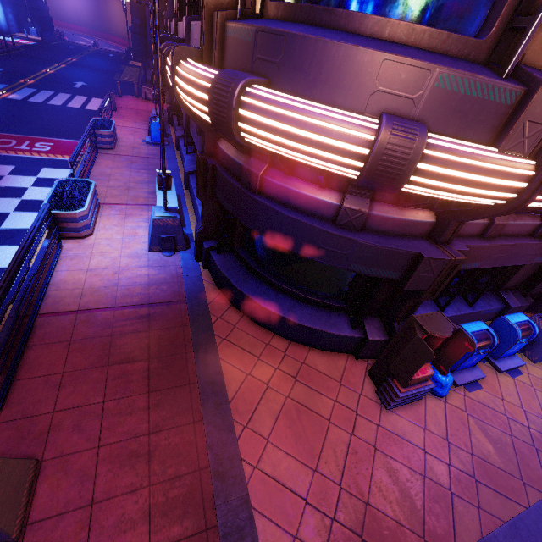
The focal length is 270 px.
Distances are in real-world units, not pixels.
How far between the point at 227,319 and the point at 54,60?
136 ft

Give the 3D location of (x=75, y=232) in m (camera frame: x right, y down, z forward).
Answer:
(-5.43, -1.07, 7.54)

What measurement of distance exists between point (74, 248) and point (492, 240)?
33.2 ft

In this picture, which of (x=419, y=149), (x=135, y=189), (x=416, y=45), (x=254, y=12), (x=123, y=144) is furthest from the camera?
(x=123, y=144)

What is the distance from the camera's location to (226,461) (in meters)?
4.29

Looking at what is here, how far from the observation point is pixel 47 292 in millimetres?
6098

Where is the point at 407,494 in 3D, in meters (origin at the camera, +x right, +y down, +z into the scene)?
(2.24, 3.66, 4.43)

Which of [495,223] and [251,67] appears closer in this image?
[251,67]

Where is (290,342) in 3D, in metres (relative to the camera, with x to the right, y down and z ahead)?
(0.45, 1.67, 6.34)

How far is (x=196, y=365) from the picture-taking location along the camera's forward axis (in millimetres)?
5426

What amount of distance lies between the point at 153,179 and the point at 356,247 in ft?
33.4

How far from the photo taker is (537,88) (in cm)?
307

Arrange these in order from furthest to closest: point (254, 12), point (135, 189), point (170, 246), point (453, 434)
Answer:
point (135, 189), point (170, 246), point (453, 434), point (254, 12)

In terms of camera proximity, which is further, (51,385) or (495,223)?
(495,223)

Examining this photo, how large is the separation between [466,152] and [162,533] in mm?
6196

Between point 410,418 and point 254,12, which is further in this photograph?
point 410,418

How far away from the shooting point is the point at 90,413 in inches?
175

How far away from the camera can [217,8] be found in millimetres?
4645

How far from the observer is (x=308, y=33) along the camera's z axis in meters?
3.46

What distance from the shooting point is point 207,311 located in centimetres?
655

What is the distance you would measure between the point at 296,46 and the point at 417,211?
320 centimetres

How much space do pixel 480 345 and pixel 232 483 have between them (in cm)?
585

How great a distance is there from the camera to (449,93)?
321 centimetres
